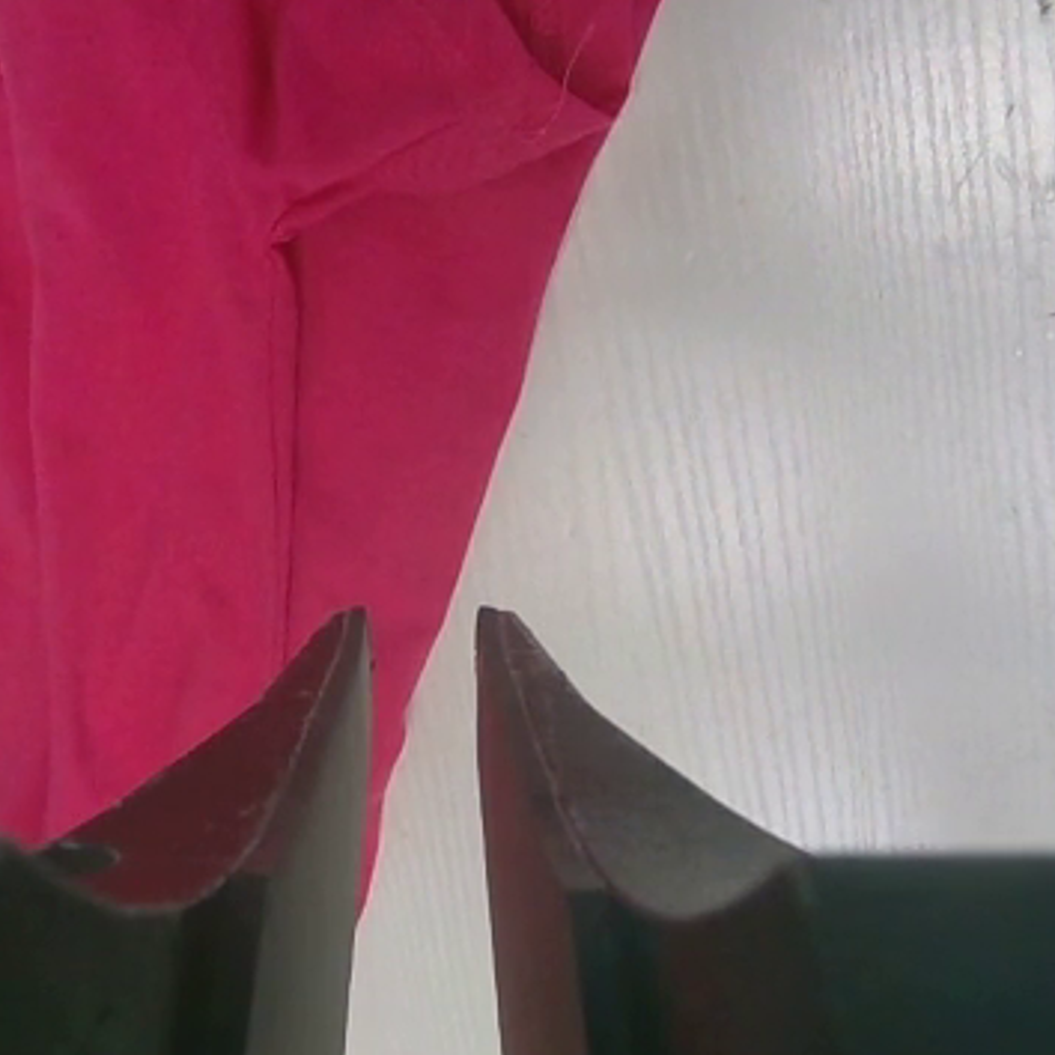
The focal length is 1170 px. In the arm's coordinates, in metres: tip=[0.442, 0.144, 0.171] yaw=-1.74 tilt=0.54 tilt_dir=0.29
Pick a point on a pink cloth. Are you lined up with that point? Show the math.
Pink cloth: at (269, 40)
Going straight down, the gripper lands at: (587, 329)
Error right in the image ≈ -0.069 m
Error up in the image ≈ 0.067 m
Image right, in the arm's axes = (cos(yaw), sin(yaw)) = (cos(-1.74), sin(-1.74)) = (-0.168, -0.986)
Image up, in the arm's axes = (-sin(yaw), cos(yaw)) = (0.986, -0.168)
Move = error right × image right + error up × image up = -0.069 × (-0.168, -0.986) + 0.067 × (0.986, -0.168) = (0.078, 0.057) m
Goal = tip + move = (0.442, 0.144) + (0.078, 0.057) = (0.520, 0.201) m
Length of the move = √(0.078² + 0.057²) = 0.097 m
Lined up (within 0.02 m)? 0.097 ≥ 0.02, so no
